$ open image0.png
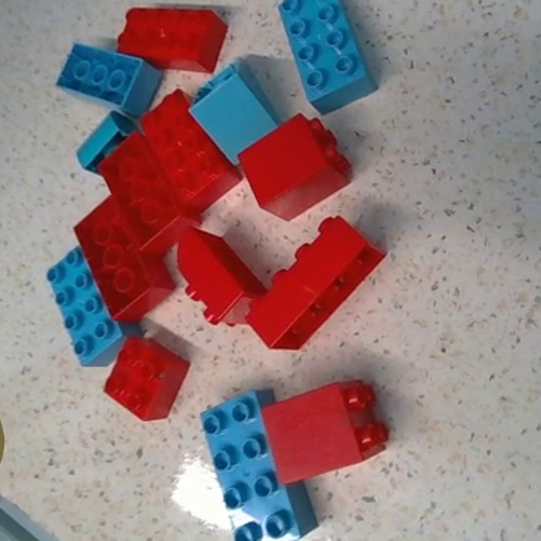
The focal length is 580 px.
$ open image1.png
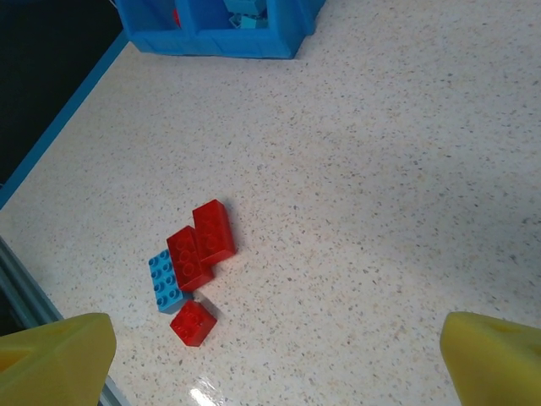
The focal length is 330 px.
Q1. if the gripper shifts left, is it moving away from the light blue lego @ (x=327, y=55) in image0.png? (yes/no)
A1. Yes

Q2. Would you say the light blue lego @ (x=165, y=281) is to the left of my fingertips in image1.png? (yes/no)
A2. Yes

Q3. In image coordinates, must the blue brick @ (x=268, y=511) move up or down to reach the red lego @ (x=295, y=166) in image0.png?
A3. Up

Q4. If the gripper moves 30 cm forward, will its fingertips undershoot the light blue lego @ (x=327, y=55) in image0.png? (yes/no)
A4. No

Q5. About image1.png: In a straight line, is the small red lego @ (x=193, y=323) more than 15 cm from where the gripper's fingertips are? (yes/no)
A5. Yes

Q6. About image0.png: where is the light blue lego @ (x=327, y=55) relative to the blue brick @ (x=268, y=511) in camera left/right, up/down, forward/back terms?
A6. Right 2.9 cm / up 20.6 cm / forward 4.3 cm

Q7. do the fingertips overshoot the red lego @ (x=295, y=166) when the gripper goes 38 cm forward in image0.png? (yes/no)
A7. Yes

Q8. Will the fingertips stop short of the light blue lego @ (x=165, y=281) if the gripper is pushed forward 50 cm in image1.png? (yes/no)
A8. No

